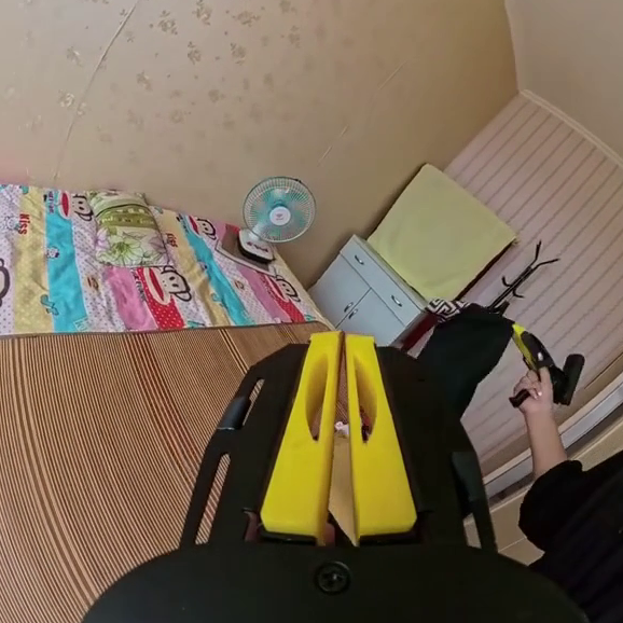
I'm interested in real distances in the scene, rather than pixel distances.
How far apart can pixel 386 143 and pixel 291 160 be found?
827 mm

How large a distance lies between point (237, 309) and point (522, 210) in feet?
8.412

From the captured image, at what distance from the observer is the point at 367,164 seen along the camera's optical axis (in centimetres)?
215.9

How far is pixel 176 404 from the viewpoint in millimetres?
716

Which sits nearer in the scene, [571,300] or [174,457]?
[174,457]

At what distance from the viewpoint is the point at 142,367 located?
2.439ft

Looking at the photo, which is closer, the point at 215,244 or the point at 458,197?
the point at 215,244

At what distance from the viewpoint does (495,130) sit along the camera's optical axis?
7.966 ft

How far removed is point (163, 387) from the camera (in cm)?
73.5

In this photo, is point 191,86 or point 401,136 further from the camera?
point 401,136

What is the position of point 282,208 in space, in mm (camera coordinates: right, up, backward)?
(-161, 555, -1601)

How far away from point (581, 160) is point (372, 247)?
224.9cm

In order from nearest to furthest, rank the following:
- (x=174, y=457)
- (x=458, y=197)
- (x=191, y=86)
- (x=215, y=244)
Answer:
(x=174, y=457) → (x=191, y=86) → (x=215, y=244) → (x=458, y=197)

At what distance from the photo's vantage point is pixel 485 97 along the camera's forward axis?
2238 millimetres

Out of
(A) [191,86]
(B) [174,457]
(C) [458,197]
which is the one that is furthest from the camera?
(C) [458,197]

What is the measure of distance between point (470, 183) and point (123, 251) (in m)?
2.857

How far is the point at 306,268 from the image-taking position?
2.586 meters

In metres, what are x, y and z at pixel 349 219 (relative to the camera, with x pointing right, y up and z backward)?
(0.309, 0.781, -2.495)

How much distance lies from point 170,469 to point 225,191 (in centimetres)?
154.0

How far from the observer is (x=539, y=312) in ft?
6.656

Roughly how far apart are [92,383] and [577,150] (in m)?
3.696

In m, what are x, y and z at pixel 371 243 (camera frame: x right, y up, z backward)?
(0.523, 0.618, -2.648)

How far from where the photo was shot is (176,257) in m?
1.280
